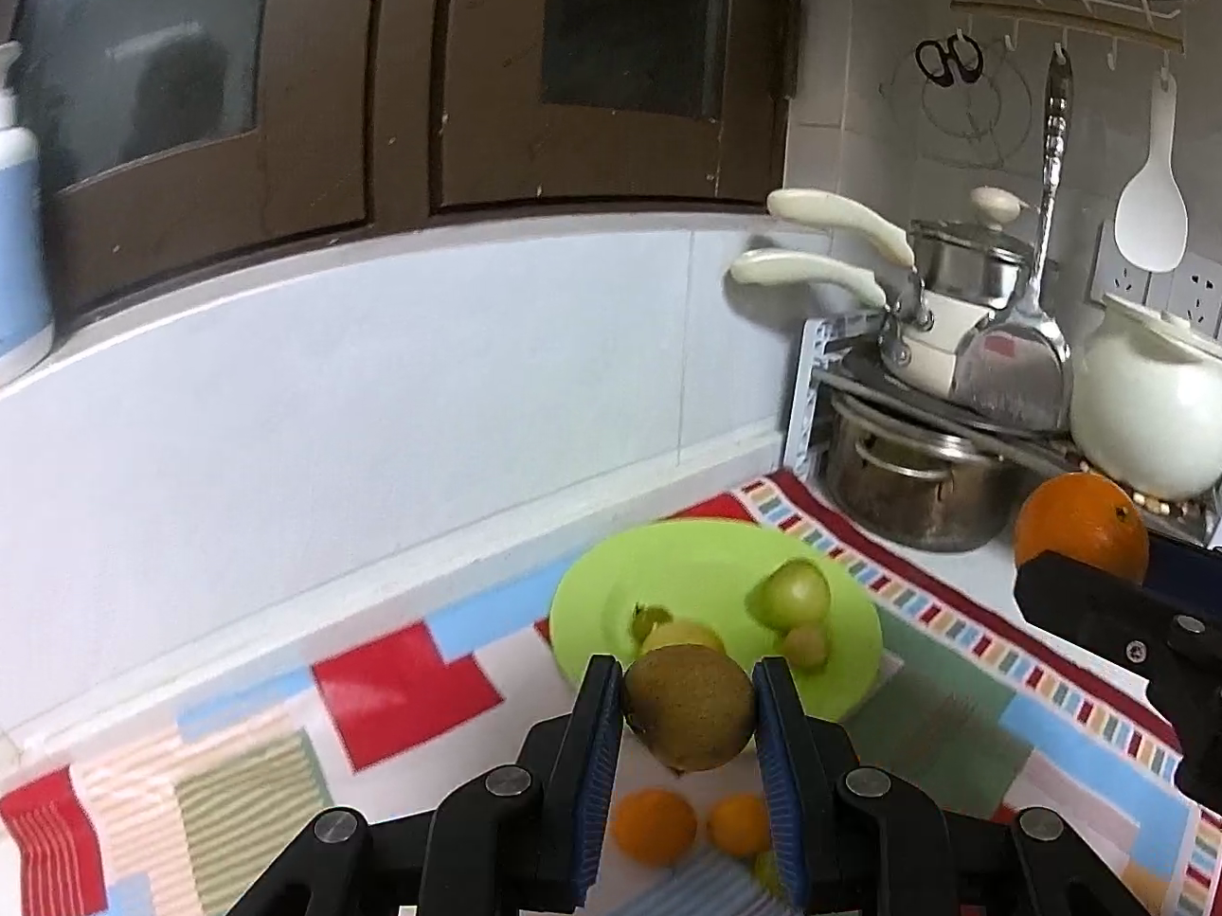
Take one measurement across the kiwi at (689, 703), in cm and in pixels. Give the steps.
Real span ≈ 2.6 cm
Opposite edges: (688, 643), (692, 771)
Span in the image = sqrt((692 - 688)^2 + (771 - 643)^2) = 128 px
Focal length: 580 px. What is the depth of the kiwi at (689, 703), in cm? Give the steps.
Depth = focal length * real span / span in the image = 580 * 2.6 / 128 = 11.8 cm
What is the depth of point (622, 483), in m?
0.464
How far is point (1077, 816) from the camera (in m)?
0.263
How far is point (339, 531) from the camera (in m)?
0.312
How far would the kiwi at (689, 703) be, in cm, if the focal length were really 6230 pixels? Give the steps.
Depth = focal length * real span / span in the image = 6230 * 2.6 / 128 = 126.5 cm
